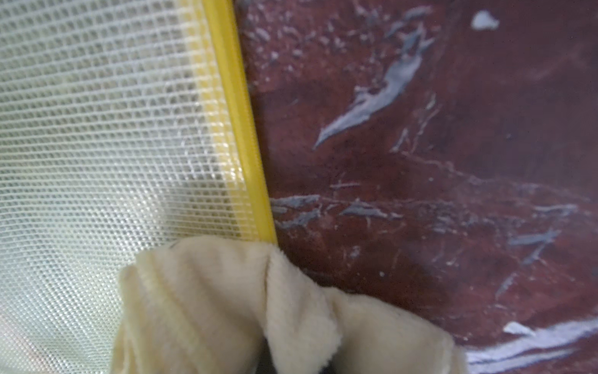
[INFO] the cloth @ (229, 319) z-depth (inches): 3.2
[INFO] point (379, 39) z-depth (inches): 2.6
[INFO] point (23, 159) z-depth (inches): 3.6
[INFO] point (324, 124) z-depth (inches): 3.0
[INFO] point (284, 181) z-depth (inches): 3.4
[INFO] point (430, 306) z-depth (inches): 3.9
